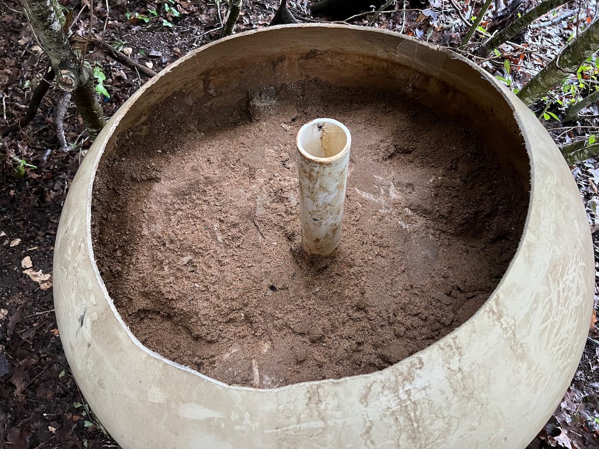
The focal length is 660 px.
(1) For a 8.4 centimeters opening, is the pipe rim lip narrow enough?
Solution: Yes
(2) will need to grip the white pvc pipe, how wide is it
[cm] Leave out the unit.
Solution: 5.0
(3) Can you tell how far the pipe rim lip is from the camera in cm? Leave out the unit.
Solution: 66.7
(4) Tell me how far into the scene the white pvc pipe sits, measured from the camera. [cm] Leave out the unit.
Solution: 69.3
